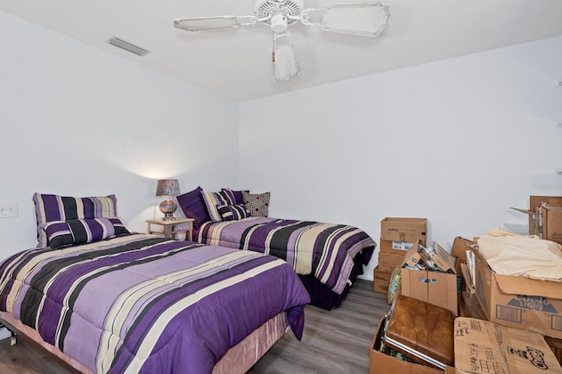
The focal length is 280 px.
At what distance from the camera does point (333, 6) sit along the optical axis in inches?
61.3

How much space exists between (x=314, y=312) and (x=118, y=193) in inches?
94.6

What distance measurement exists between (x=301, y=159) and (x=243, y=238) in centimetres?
157

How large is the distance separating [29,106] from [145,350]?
7.89 feet

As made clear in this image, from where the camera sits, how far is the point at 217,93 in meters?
4.28

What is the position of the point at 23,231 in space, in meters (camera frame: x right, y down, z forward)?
(-2.15, 0.38, 2.29)

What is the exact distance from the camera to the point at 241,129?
472cm

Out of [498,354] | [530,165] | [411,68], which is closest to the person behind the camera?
[498,354]

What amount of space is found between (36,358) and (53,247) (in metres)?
0.76

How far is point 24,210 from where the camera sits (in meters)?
2.30

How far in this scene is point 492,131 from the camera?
287cm

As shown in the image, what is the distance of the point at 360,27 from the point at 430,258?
175cm

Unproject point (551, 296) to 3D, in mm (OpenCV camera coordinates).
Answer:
(1375, 554, 1405)

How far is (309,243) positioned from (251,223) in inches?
38.5

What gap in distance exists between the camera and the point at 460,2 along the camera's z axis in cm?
209

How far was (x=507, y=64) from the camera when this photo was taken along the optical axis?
2.79m

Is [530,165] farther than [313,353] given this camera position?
Yes

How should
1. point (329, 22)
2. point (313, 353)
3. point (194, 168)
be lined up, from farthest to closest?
point (194, 168) > point (313, 353) > point (329, 22)

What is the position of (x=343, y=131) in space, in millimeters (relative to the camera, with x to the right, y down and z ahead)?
(841, -751, 3721)

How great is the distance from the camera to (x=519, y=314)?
1.48 meters

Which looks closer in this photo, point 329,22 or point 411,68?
point 329,22

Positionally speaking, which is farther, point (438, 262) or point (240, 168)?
point (240, 168)

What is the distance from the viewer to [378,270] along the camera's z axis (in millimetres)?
3070
